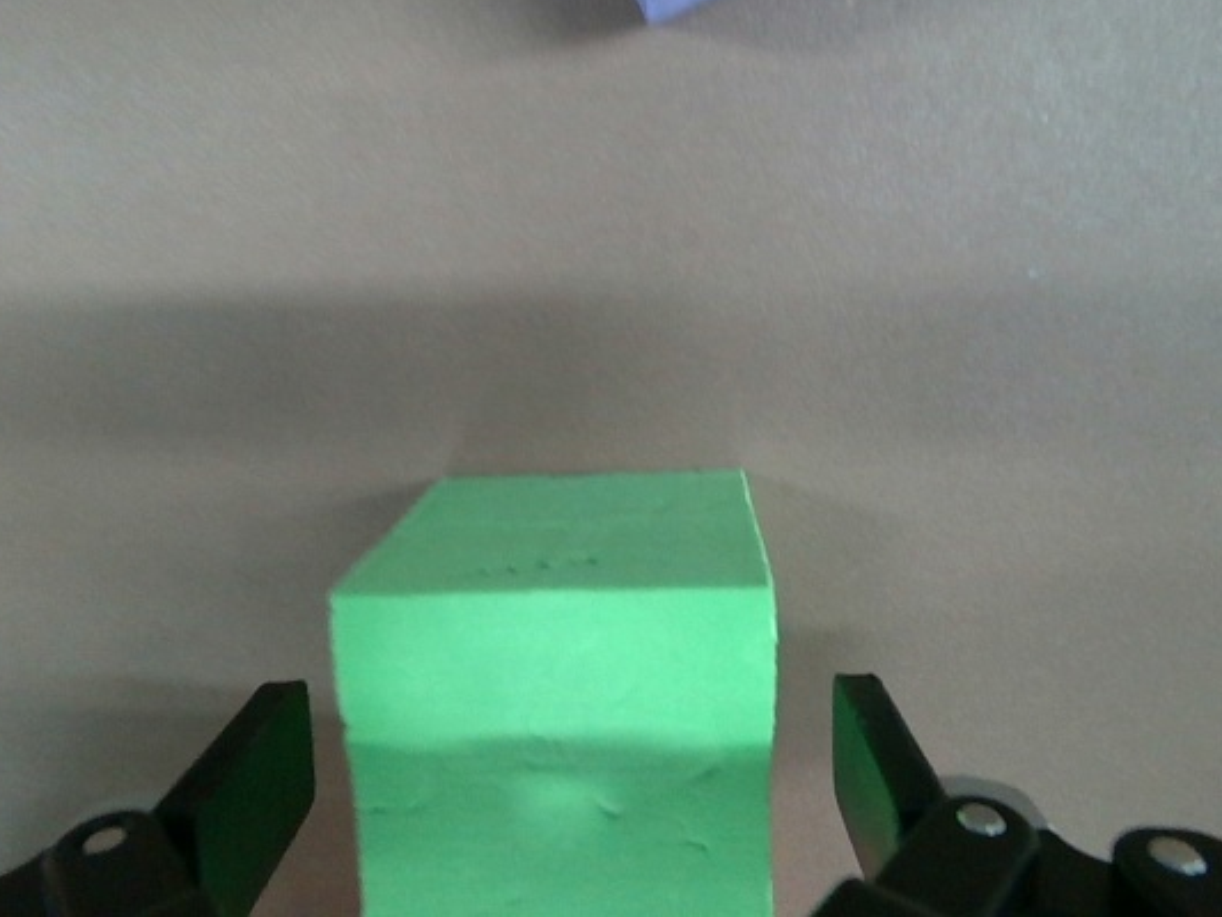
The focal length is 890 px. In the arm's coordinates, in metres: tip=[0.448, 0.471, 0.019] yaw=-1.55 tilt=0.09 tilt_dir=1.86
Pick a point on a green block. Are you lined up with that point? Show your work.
Green block: pixel (553, 711)
Spot straight below the gripper: (573, 693)
Error right in the image ≈ 0.004 m
Error up in the image ≈ 0.019 m, ignoring height (the point only appears below the landing spot because of the viewpoint)
Image right, in the arm's axes = (cos(yaw), sin(yaw)) = (cos(-1.55), sin(-1.55)) = (0.021, -1.000)
Image up, in the arm's axes = (-sin(yaw), cos(yaw)) = (1.000, 0.021)
Move = error right × image right + error up × image up = 0.004 × (0.021, -1.000) + 0.019 × (1.000, 0.021) = (0.019, -0.004) m
New position = tip + move = (0.448, 0.471) + (0.019, -0.004) = (0.467, 0.467) m
Distance to move = √(0.019² + (-0.004)²) = 0.019 m
Lined up (within 0.02 m)? 0.019 < 0.02, so yes
